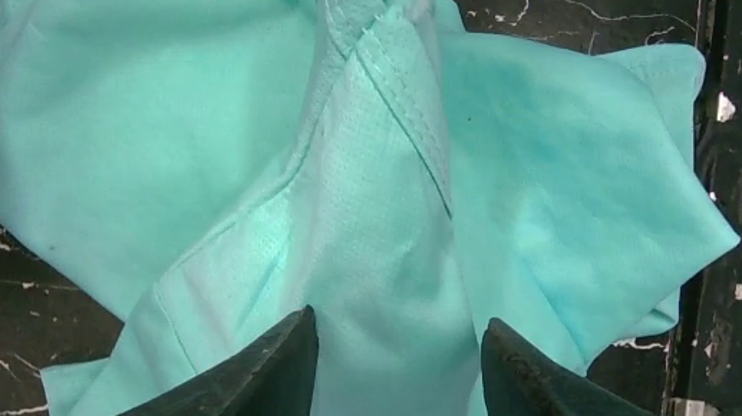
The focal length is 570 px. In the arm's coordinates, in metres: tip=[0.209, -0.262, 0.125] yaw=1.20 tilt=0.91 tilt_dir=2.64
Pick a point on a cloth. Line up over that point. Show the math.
Cloth: pixel (227, 112)
Going straight down, the gripper lands at: (396, 330)
Gap right in the image ≈ -0.054 m
Gap up in the image ≈ 0.076 m
Image right, in the arm's axes = (cos(yaw), sin(yaw)) = (cos(1.20), sin(1.20)) = (0.362, 0.932)
Image up, in the arm's axes = (-sin(yaw), cos(yaw)) = (-0.932, 0.362)
Move = gap right × image right + gap up × image up = -0.054 × (0.362, 0.932) + 0.076 × (-0.932, 0.362) = (-0.090, -0.023) m
New position = tip + move = (0.209, -0.262) + (-0.090, -0.023) = (0.119, -0.285) m
Length of the move = √((-0.090)² + (-0.023)²) = 0.093 m
Lined up before moving (within 0.02 m)? 0.093 ≥ 0.02, so no
